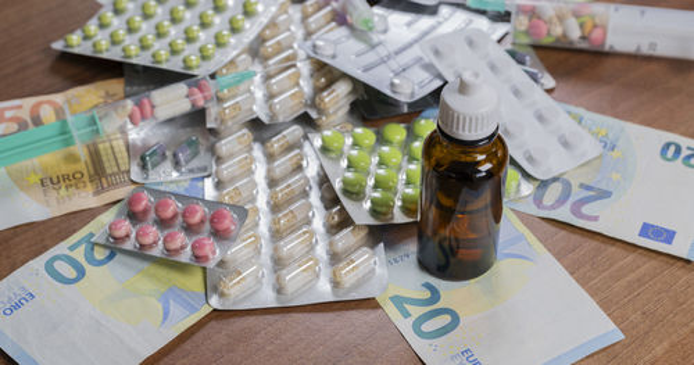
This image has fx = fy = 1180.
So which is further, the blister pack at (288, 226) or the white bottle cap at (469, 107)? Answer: the blister pack
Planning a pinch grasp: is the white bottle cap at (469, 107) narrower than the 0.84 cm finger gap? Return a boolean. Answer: false
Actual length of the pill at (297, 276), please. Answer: 2.0 cm
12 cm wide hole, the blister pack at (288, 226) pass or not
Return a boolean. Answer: true
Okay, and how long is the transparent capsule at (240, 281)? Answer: 1.9 cm
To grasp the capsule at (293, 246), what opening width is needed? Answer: 0.9 cm
